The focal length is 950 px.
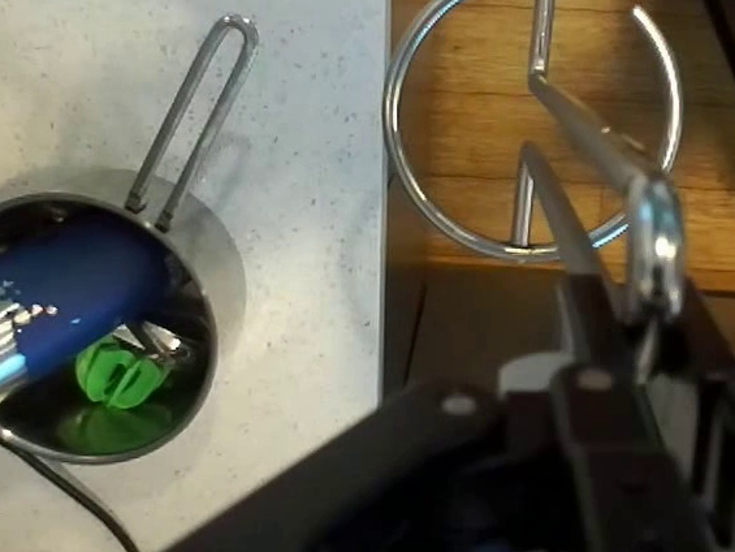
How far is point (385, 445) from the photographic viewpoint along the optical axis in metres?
0.112

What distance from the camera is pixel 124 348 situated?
0.641m

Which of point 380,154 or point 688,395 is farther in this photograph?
point 380,154

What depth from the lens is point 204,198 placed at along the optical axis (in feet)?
2.133

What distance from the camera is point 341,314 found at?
665 mm

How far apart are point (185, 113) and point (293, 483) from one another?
0.553 meters

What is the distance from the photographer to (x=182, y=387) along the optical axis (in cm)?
62.2

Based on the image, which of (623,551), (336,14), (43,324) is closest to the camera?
(623,551)

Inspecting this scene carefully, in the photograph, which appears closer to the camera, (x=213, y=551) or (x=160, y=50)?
(x=213, y=551)

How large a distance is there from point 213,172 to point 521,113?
0.956m

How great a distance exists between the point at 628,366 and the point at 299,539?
5.8 cm

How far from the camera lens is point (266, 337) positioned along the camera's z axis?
678 millimetres

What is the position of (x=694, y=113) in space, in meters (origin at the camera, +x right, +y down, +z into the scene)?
(0.521, -0.259, 1.476)

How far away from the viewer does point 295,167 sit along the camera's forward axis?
634 millimetres

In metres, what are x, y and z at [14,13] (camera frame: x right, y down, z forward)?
(-0.223, -0.168, 0.625)

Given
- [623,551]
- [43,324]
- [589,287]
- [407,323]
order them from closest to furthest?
[623,551]
[589,287]
[43,324]
[407,323]

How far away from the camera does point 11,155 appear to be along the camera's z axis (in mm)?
659

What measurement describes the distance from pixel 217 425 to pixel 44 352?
0.181 m

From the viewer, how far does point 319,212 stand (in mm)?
643

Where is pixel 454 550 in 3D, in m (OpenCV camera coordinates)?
(0.011, 0.035, 0.123)

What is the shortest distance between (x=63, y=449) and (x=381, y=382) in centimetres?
21.2

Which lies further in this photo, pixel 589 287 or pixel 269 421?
pixel 269 421

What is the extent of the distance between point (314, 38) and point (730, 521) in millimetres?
520
